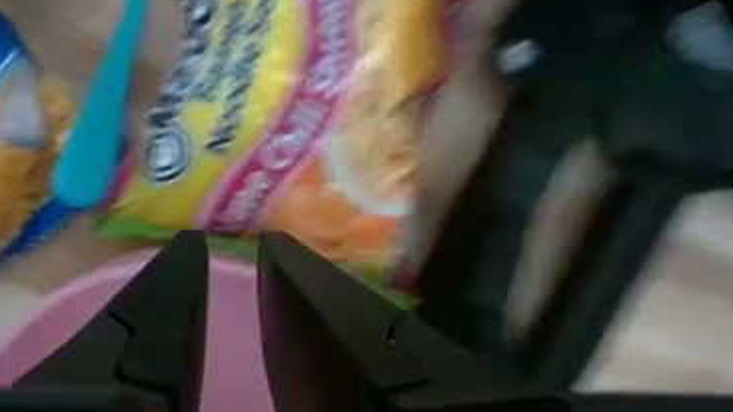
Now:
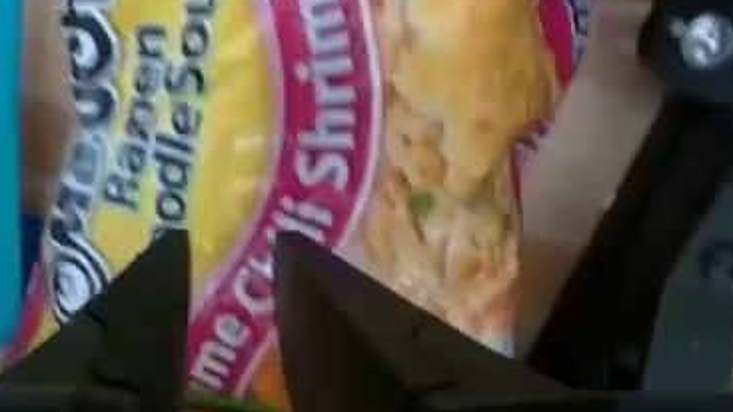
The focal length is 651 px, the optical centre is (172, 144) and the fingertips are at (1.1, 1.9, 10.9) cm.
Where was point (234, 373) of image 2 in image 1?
[257, 209]
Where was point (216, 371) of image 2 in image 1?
[245, 206]
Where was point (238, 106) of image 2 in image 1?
[284, 44]
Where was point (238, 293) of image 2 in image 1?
[268, 152]
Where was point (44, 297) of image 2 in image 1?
[135, 166]
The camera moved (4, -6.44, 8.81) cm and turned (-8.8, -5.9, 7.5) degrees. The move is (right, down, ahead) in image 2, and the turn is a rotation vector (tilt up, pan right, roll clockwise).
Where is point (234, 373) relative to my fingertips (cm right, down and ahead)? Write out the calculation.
Match in image 1: (257, 209)
Lens distortion: small
With the camera's turn undone = (257, 209) rotated by (8.8, 5.9, -7.5) degrees = (327, 93)
Parallax in y = 93 − 373 = -280 px
Pixels from centre = 93 − 144 = -51 px
Depth = (focal length × move down − pixels from centre × move ahead) / parallax = (651 × (-6.44) − (-51) × 8.81) / (-280) = (-4192.44 − (-449.31)) / (-280) = -3743.13 / (-280) = 13.4 cm
Right of the camera = (x − centre x) × depth / focal length = (234 − 172) × 13.4 / 651 = 1.3 cm
Down from the camera = (y − centre y) × depth / focal length = (373 − 144) × 13.4 / 651 = 4.7 cm
Offset = (right, down, depth) − fingertips = (1.3, 4.7, 13.4) − (1.1, 1.9, 10.9) = (0.2, 2.8, 2.5) cm
Between the fingers? no
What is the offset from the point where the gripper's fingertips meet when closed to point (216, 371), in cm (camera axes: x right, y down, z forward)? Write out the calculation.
Match in image 1: (245, 206)
Lens distortion: small
With the camera's turn undone = (245, 206) rotated by (8.8, 5.9, -7.5) degrees = (315, 92)
Parallax in y = 92 − 371 = -279 px
Pixels from centre = 92 − 144 = -52 px
Depth = (focal length × move down − pixels from centre × move ahead) / parallax = (651 × (-6.44) − (-52) × 8.81) / (-279) = (-4192.44 − (-458.12)) / (-279) = -3734.32 / (-279) = 13.4 cm
Right of the camera = (x − centre x) × depth / focal length = (216 − 172) × 13.4 / 651 = 0.9 cm
Down from the camera = (y − centre y) × depth / focal length = (371 − 144) × 13.4 / 651 = 4.7 cm
Offset = (right, down, depth) − fingertips = (0.9, 4.7, 13.4) − (1.1, 1.9, 10.9) = (-0.2, 2.8, 2.5) cm
Between the fingers? no
